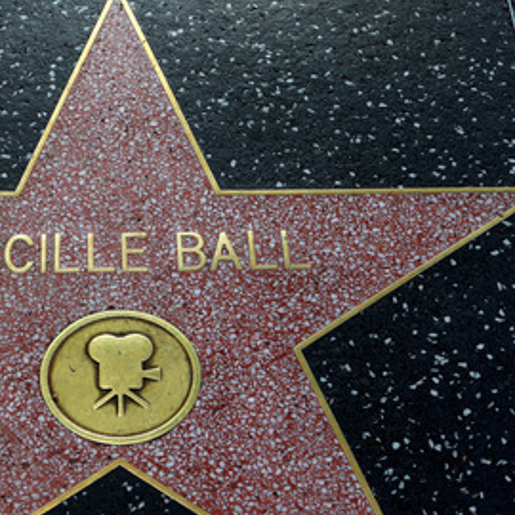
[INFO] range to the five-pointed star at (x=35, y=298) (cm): 110.9
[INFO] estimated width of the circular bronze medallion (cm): 15.8
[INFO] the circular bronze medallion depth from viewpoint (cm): 107.2
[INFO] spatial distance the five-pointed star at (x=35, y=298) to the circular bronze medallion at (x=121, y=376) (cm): 12.4
